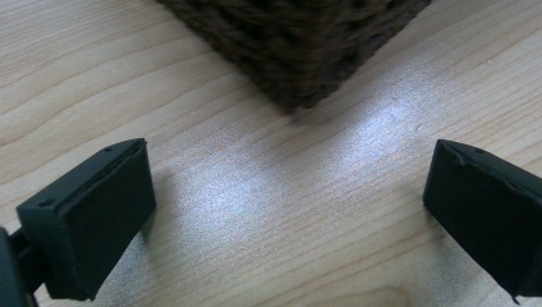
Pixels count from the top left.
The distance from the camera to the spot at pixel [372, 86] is 11.7 cm.
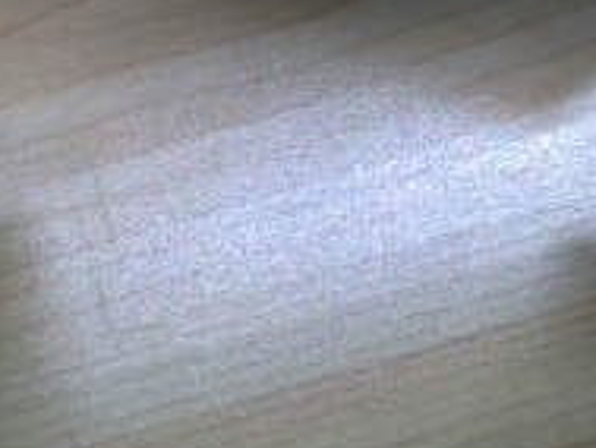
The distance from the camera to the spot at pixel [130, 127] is 10.5 cm.
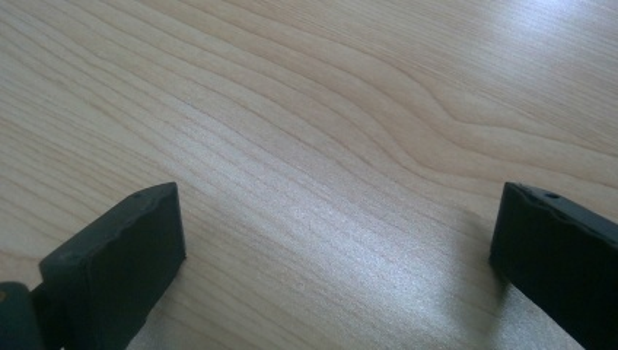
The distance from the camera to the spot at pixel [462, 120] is 11.7 cm.
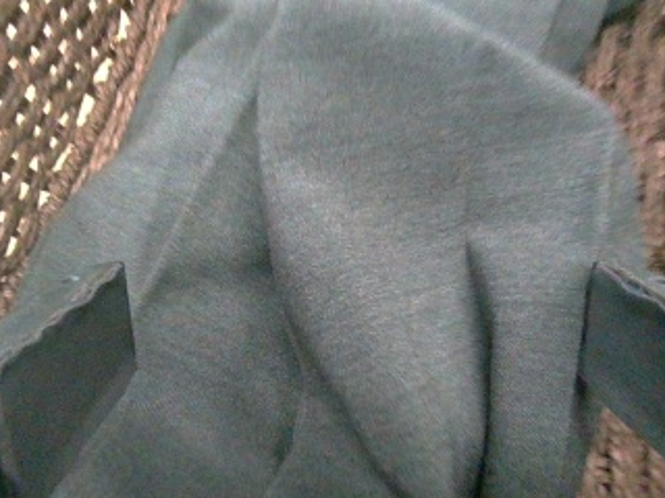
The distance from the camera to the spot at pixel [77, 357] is 7.0 cm.
